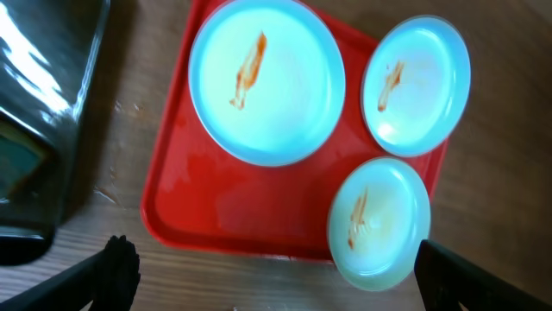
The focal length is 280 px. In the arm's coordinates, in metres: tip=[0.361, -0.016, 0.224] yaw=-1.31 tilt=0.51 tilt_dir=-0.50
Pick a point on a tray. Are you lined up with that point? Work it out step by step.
Tray: at (225, 206)
Where the gripper would land: (199, 166)
Error right in the image ≈ 0.029 m
Error up in the image ≈ -0.047 m
Image right, in the arm's axes = (cos(yaw), sin(yaw)) = (cos(-1.31), sin(-1.31)) = (0.258, -0.966)
Image up, in the arm's axes = (-sin(yaw), cos(yaw)) = (0.966, 0.258)
Move = error right × image right + error up × image up = 0.029 × (0.258, -0.966) + (-0.047) × (0.966, 0.258) = (-0.038, -0.040) m
New position = tip + move = (0.361, -0.016) + (-0.038, -0.040) = (0.323, -0.056) m
Length of the move = √((-0.038)² + (-0.040)²) = 0.055 m
Lined up (within 0.02 m)? 0.055 ≥ 0.02, so no
